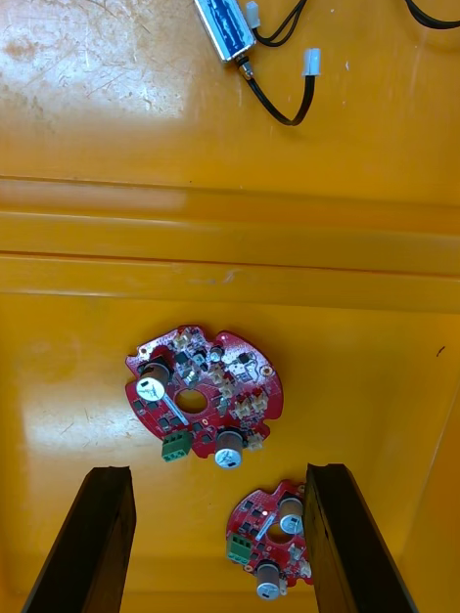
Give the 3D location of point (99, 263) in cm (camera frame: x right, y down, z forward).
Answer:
(-4.7, -1.6, 13.7)

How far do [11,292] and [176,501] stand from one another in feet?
0.634

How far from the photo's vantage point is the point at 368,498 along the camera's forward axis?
27.7 cm

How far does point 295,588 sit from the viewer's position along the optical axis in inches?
11.87

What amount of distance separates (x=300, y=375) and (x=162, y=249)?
0.436ft

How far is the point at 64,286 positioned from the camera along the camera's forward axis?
14.1 cm

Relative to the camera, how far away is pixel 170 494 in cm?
26.4

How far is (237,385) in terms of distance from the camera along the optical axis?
0.218 metres

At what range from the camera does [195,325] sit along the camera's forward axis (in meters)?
0.210

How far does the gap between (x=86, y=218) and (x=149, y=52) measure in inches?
3.65

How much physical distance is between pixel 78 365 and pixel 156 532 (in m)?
0.144

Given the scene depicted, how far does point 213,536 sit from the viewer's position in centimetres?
28.1

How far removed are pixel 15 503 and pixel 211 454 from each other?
0.144 m

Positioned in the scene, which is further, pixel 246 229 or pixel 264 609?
pixel 264 609

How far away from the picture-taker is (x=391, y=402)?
245mm

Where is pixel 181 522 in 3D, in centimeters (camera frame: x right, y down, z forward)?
(-3.5, 15.4, 27.5)

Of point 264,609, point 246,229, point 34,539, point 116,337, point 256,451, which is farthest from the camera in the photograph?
point 264,609

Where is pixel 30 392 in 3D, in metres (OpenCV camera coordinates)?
(-0.120, 0.052, 0.229)

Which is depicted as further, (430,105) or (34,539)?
(34,539)

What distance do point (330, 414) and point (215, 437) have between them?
2.89 inches

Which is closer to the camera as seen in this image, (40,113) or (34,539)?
(40,113)

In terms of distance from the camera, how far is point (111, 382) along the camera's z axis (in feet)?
0.748

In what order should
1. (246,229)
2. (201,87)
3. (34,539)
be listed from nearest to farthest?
(246,229)
(201,87)
(34,539)
